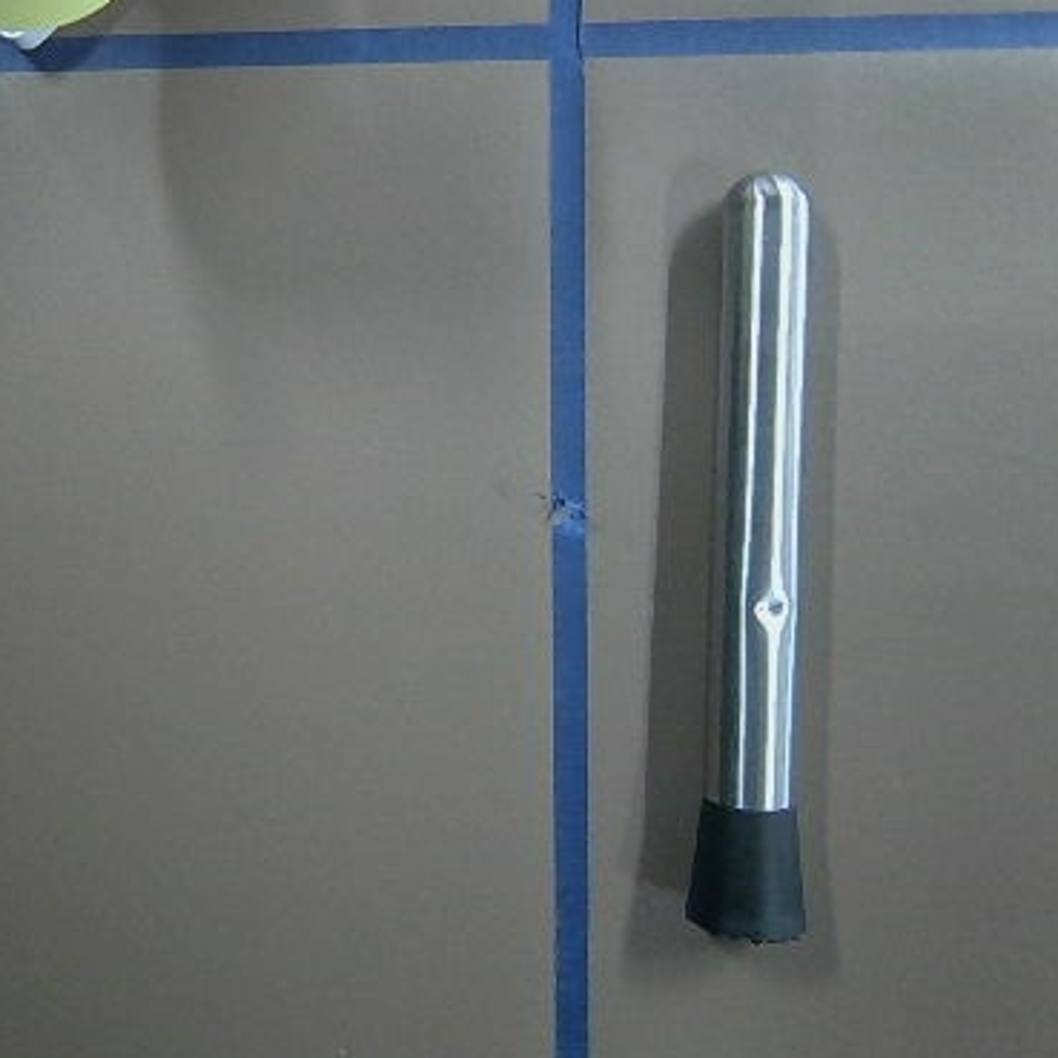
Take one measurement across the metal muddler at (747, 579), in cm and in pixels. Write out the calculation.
True span ≈ 20.6 cm
Opposite edges: (745, 941), (751, 179)
Span in pixels = √((751 - 745)² + (941 - 179)²) = 762 px
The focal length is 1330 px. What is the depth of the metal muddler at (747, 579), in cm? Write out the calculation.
Distance = focal length × true span / span in pixels = 1330 × 20.6 / 762 = 36.0 cm
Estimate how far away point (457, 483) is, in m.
0.383
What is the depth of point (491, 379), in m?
0.381
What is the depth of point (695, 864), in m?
0.373
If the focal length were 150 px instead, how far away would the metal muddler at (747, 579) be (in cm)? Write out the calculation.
Distance = focal length × true span / span in pixels = 150 × 20.6 / 762 = 4.1 cm
